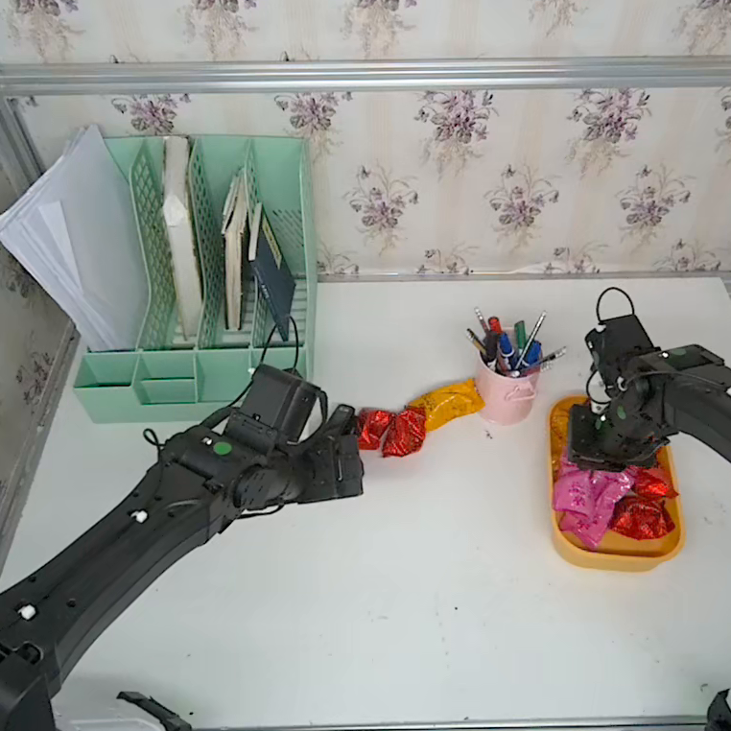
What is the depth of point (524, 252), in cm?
125.1
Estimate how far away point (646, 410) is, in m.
0.70
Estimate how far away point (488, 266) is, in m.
1.27
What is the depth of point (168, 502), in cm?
52.8
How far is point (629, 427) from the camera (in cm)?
76.5
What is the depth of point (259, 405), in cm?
64.2
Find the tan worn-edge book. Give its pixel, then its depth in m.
(233, 227), 1.001 m
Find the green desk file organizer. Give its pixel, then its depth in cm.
(224, 235), 99.9 cm
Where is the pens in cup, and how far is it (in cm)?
(518, 354), 101.4 cm
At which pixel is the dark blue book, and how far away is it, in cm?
(271, 267), 112.7 cm
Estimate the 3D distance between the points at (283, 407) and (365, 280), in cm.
65.0
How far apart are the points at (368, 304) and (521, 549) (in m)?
0.52
